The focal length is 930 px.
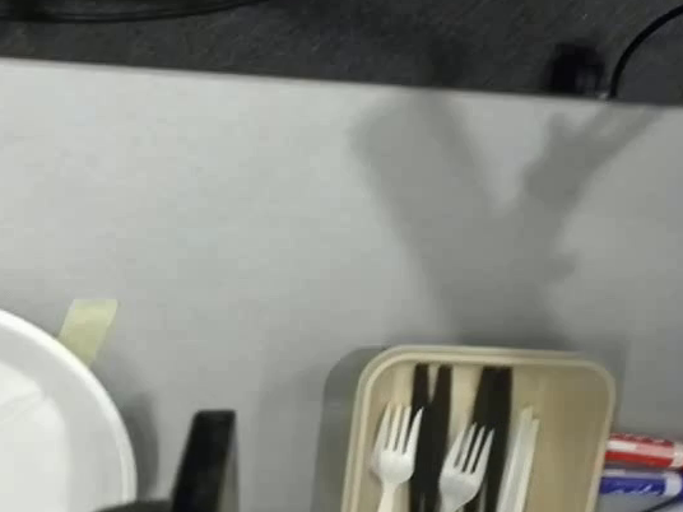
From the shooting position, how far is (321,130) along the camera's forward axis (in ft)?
1.685

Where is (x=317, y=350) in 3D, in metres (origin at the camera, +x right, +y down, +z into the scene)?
(-0.014, 0.056, 0.546)

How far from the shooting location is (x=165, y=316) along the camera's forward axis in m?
0.525

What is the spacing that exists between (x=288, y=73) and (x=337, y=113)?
77.6cm

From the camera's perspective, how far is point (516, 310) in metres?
0.562

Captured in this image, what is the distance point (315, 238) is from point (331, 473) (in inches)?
5.86

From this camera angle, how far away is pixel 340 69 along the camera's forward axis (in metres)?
1.278

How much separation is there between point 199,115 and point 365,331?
0.513 ft

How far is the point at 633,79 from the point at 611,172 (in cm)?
86.9

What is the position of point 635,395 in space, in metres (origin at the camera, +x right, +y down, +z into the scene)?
(0.184, 0.088, 0.591)

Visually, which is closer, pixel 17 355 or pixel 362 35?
pixel 17 355

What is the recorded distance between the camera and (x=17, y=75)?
1.575 feet

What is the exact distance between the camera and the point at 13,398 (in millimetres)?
517

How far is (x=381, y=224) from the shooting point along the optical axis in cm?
53.3

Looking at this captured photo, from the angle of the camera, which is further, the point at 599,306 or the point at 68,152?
the point at 599,306

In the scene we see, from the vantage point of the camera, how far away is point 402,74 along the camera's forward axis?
1.293 m

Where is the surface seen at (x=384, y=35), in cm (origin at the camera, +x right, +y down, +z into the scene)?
(5.6, -29.4, 127.7)

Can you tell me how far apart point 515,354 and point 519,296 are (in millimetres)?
52

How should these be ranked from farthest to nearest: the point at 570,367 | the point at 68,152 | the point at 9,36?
the point at 9,36 > the point at 570,367 > the point at 68,152

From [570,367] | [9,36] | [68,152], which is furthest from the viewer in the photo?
[9,36]

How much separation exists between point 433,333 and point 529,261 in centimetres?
7.0

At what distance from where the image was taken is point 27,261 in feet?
1.653

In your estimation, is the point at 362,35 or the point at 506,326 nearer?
the point at 506,326
